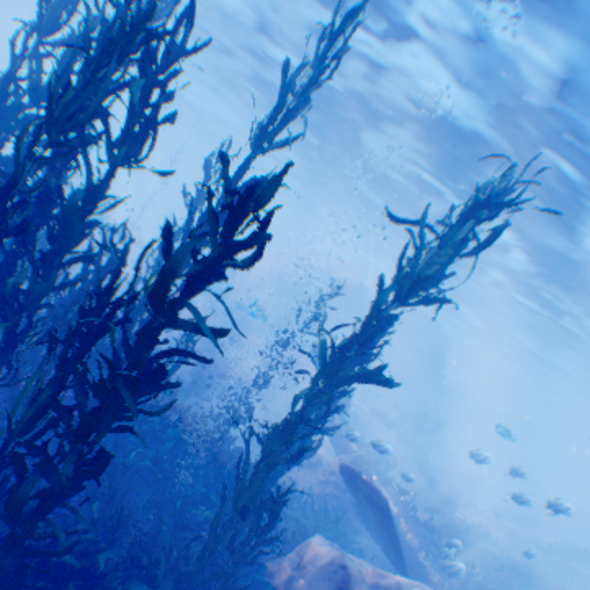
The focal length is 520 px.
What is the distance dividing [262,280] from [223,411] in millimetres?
20525

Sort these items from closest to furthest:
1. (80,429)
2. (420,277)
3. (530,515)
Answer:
1. (80,429)
2. (420,277)
3. (530,515)

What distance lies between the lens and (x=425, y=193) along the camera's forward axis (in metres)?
26.6

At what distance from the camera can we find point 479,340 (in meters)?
55.3

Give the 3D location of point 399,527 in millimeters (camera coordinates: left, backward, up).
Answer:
(-3317, -16049, -7426)

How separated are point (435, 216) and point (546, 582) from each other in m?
18.7

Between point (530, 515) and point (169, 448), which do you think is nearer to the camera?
point (169, 448)

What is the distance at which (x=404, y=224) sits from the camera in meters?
7.80

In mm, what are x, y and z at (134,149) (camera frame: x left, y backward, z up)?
(1974, -6563, 1724)

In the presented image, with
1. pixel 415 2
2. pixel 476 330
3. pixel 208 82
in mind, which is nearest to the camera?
pixel 415 2

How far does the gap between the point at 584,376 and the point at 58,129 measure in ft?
140

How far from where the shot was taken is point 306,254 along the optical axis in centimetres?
4139

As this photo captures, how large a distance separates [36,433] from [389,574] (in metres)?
7.92

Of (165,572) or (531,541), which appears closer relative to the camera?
(165,572)

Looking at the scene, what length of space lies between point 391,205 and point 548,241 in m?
10.9

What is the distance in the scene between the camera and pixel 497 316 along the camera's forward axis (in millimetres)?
40128

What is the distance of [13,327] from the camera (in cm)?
588

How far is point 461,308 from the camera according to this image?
46.0m

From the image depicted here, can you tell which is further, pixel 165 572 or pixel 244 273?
pixel 244 273

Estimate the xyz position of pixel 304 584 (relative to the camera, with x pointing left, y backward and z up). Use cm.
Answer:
(-19, -905, -537)

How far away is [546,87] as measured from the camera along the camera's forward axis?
47.2ft

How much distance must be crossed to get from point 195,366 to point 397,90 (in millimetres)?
14514

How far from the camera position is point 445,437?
4480 cm
